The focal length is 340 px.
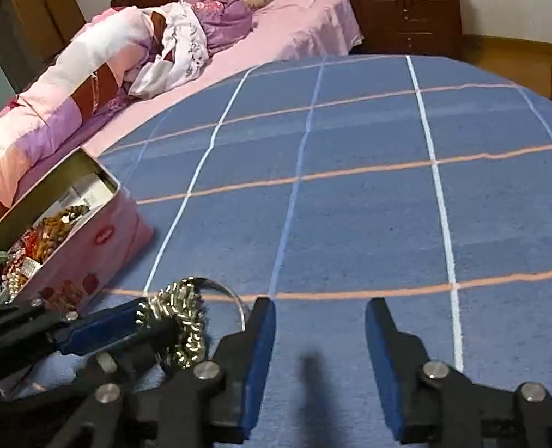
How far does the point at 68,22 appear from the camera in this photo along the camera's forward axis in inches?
90.12

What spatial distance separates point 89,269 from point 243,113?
7.82 inches

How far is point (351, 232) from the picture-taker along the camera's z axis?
183mm

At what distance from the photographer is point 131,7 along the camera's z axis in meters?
0.93

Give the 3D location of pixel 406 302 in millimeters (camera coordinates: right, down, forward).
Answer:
(60, 37, 145)

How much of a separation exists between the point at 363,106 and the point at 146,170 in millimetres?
209

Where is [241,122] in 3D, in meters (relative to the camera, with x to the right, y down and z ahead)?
(-0.033, -0.095, 0.302)

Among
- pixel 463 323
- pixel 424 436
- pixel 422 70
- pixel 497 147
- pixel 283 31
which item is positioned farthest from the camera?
pixel 283 31

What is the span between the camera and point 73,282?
0.20 metres

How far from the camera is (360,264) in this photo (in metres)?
0.17

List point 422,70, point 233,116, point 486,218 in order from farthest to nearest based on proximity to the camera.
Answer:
point 233,116 > point 422,70 > point 486,218

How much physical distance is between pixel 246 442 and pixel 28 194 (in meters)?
0.31

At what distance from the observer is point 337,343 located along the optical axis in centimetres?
14.4

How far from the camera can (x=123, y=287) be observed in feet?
0.71

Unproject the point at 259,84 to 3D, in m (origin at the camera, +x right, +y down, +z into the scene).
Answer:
(-0.020, -0.151, 0.341)

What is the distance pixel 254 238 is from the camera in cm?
20.5

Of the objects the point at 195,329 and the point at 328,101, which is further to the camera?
the point at 328,101

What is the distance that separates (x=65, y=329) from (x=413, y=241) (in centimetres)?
18.4

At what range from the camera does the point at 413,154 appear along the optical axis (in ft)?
0.67

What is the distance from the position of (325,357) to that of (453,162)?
0.465ft

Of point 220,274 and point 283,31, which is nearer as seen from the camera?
point 220,274

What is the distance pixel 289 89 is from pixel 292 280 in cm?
21.4
